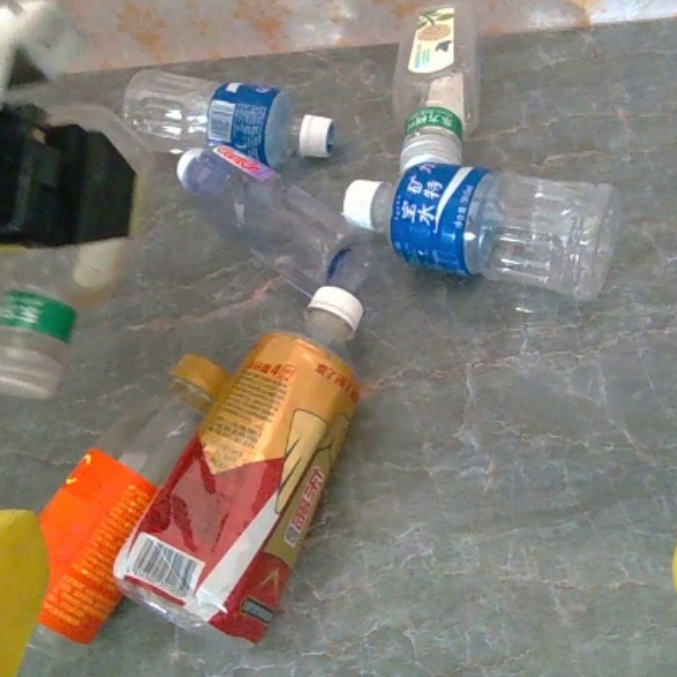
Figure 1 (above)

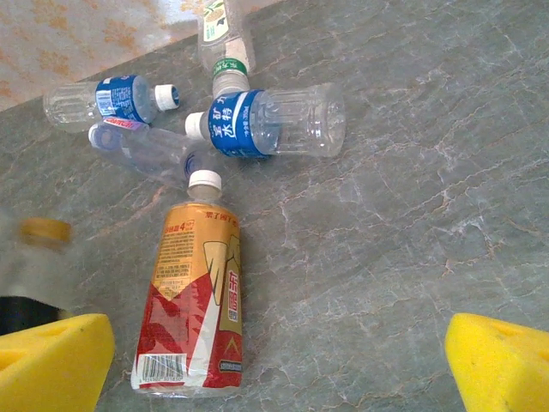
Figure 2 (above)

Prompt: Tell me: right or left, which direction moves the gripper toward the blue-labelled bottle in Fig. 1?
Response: right

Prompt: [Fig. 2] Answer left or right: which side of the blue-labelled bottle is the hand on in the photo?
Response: right

